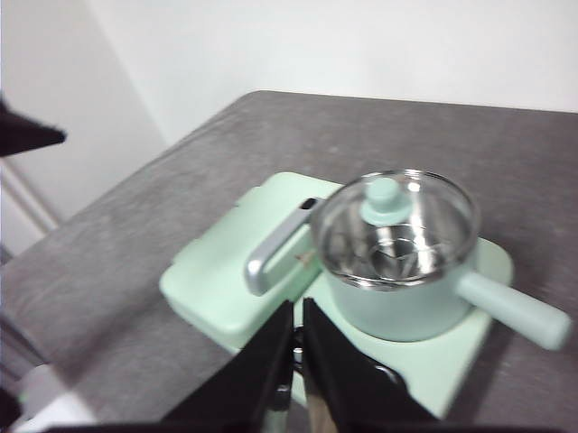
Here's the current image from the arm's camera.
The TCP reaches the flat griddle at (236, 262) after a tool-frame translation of 7.3 cm left, 15.8 cm down and 33.2 cm forward.
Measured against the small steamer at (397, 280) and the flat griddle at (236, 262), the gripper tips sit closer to the small steamer.
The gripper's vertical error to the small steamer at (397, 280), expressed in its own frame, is 10.1 cm down.
